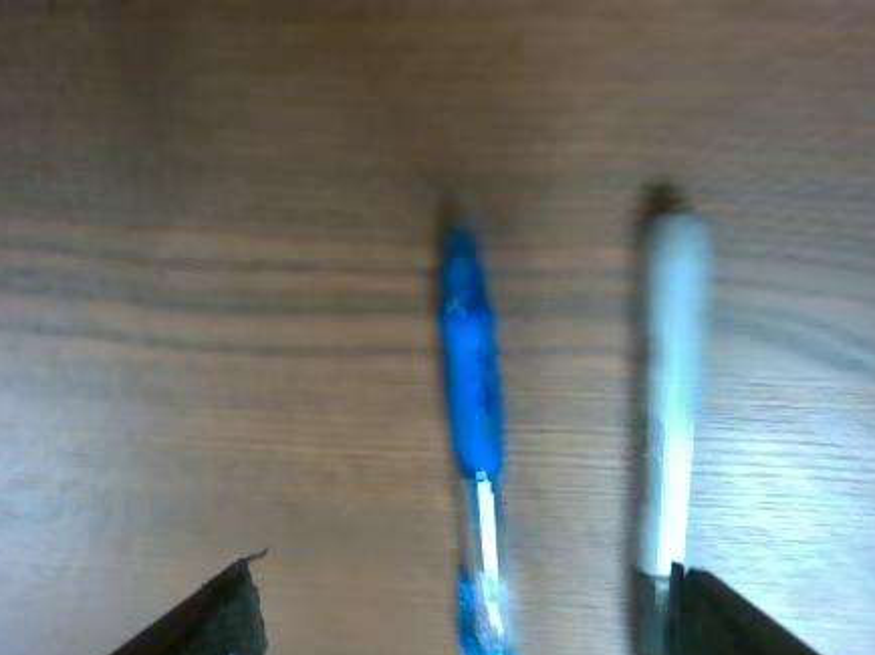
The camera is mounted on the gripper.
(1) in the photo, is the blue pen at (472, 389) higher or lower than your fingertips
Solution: higher
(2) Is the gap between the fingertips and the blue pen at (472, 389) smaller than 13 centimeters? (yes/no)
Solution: yes
